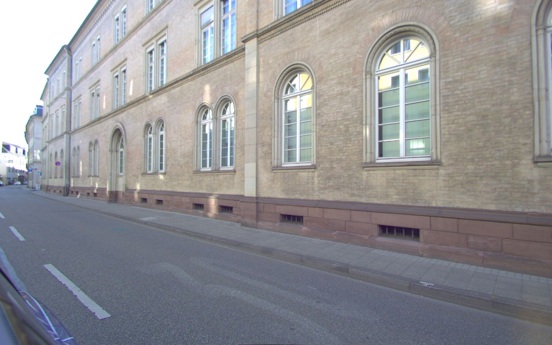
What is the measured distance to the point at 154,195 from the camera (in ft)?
47.2

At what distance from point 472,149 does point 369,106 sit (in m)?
2.18

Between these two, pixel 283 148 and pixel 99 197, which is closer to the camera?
pixel 283 148

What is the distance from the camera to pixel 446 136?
5.34m

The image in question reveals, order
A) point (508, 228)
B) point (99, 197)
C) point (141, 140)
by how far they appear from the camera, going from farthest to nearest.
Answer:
point (99, 197)
point (141, 140)
point (508, 228)

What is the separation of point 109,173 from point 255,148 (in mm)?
14836

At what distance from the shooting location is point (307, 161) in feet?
27.5

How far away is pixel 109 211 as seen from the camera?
14.4m

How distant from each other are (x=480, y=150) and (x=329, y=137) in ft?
10.1

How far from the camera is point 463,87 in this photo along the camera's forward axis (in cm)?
518

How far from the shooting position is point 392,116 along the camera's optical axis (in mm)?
6748

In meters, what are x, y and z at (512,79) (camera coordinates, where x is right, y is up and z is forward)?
(3.98, 1.48, 4.74)

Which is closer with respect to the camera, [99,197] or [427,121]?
[427,121]

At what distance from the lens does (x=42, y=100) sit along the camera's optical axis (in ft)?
140

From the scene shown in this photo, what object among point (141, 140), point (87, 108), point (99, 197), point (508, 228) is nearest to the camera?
point (508, 228)

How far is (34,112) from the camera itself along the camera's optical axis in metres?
59.1

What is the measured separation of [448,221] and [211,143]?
29.6 ft

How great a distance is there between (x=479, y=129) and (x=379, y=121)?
1.95 meters

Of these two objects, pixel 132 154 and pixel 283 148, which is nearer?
pixel 283 148

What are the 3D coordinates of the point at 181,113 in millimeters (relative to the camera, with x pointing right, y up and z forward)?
(-4053, 2537, 12876)

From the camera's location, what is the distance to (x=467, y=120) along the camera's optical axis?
512cm

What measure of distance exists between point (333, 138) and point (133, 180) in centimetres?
1348

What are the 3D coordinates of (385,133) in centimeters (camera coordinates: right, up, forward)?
(274, 88, 688)
